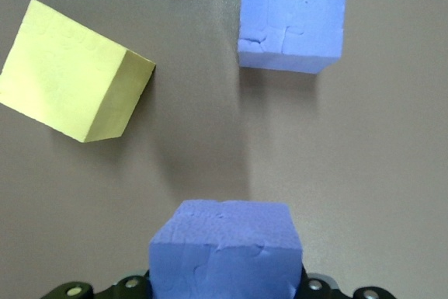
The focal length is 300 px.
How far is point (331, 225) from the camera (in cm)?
25.3
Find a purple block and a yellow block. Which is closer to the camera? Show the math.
Purple block: at (227, 258), depth ≈ 11.0 cm
Yellow block: at (67, 78), depth ≈ 17.5 cm
Depths: 11.0 < 17.5
Closer: purple block
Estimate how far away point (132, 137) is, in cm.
23.9
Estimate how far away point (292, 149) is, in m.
0.245
